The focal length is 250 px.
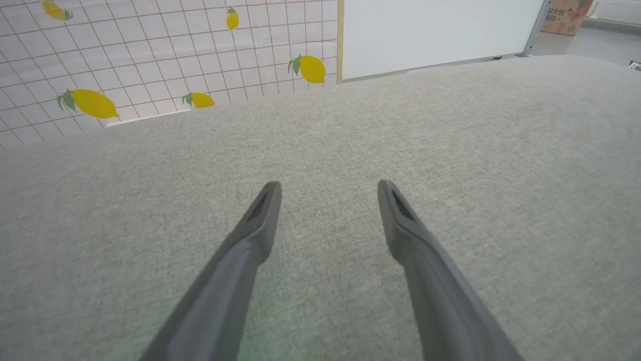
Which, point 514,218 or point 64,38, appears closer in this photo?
point 514,218

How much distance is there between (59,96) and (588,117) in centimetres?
96.5

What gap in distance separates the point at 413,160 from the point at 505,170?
0.056 metres

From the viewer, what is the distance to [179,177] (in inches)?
6.18

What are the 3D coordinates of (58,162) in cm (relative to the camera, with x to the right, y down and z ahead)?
(-20.1, -0.7, 17.9)

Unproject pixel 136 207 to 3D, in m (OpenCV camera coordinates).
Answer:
(-0.105, 0.021, 0.138)

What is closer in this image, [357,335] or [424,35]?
[357,335]

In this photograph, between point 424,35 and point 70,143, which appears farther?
point 424,35

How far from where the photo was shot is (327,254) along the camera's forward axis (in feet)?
0.366

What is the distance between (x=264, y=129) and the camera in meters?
0.201

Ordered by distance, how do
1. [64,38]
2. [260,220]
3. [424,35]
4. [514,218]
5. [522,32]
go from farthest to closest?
[522,32] → [424,35] → [64,38] → [514,218] → [260,220]

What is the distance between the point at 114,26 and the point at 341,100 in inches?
24.54

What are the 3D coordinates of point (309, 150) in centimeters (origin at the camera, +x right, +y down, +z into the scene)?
(-0.7, -1.5, 17.3)

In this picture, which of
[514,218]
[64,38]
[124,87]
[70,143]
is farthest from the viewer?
[124,87]

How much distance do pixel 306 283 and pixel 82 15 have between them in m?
0.751

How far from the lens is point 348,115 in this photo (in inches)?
8.39

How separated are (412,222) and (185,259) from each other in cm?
10.1

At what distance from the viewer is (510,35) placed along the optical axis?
3.875ft

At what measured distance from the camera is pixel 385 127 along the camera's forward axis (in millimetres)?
195

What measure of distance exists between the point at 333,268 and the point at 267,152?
0.098m

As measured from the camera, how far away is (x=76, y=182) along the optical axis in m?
0.158

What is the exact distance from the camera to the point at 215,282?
62 mm

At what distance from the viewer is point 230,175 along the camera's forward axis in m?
0.156
